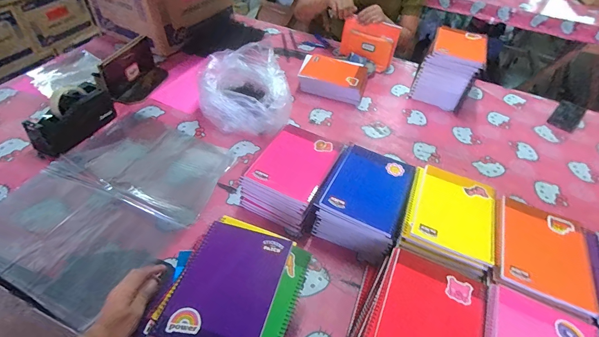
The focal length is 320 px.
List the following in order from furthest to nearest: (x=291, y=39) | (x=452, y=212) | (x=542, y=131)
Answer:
(x=291, y=39) → (x=542, y=131) → (x=452, y=212)

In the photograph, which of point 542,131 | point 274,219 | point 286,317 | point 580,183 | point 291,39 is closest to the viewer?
point 286,317

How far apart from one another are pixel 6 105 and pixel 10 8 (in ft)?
4.76

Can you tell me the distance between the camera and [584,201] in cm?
84.9

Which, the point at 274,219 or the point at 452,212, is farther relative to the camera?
the point at 274,219

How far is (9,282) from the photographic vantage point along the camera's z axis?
1.999ft

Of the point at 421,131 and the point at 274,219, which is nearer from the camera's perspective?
the point at 274,219

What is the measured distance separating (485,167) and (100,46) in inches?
56.77

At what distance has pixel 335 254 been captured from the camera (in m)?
0.69

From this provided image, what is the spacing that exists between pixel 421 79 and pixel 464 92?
139 mm

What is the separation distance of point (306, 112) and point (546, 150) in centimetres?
73.6

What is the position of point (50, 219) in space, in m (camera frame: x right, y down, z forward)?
(-0.550, 0.112, 0.716)

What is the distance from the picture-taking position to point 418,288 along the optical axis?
53.3cm

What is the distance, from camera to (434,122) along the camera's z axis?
1.04 meters

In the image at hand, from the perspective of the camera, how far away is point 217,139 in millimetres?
917

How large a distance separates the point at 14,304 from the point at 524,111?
2366 millimetres

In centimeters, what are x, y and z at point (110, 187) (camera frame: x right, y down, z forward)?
(-45.4, 4.6, 77.7)

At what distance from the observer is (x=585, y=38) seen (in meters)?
1.88

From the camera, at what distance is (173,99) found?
3.580 feet

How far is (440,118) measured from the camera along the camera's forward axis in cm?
104.7

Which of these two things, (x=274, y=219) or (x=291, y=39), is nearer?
(x=274, y=219)

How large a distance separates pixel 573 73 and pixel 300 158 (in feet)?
7.97

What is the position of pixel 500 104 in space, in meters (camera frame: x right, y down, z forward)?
(0.705, -0.226, 1.138)
